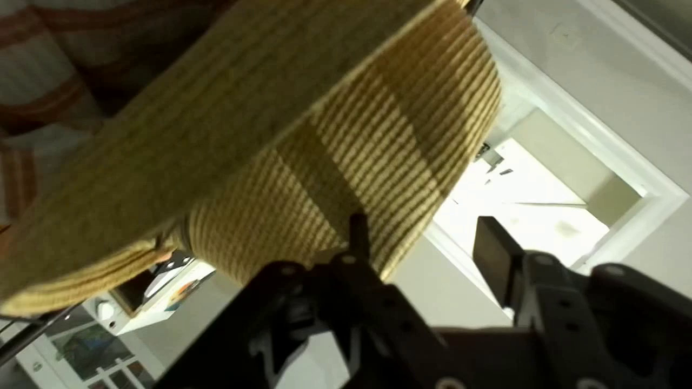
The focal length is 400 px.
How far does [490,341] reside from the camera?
0.09 metres

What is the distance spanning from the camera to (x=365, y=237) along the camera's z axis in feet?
0.47

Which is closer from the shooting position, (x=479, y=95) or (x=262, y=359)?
(x=262, y=359)

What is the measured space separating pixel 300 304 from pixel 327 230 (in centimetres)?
6.2

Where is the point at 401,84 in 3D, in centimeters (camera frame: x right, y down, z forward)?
(2.2, -4.5, 16.1)

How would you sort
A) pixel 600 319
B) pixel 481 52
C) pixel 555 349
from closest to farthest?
pixel 555 349 → pixel 600 319 → pixel 481 52

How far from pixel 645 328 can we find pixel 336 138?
120 mm

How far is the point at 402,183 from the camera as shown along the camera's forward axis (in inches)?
6.42

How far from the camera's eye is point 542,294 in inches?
3.92

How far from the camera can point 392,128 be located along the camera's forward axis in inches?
6.36

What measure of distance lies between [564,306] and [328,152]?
0.344ft

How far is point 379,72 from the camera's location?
16.2 cm

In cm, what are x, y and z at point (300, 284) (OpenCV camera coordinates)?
(-1.3, 2.5, 11.3)

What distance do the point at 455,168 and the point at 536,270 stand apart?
0.185ft

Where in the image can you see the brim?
[400,125]

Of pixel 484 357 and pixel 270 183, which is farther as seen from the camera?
pixel 270 183

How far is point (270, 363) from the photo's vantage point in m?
0.10

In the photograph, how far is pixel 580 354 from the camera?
77mm
